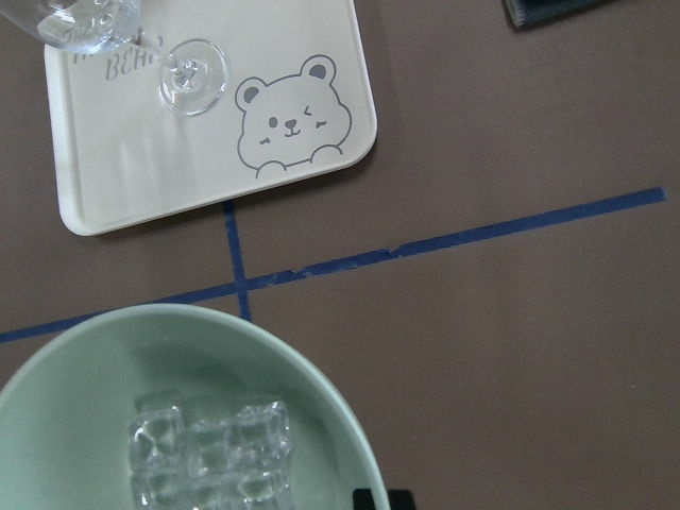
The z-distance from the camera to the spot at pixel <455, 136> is 38.0 centimeters.
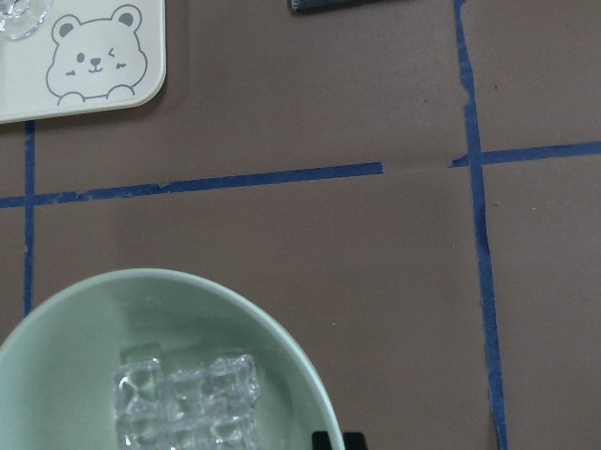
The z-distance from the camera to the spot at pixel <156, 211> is 38.6 centimeters.
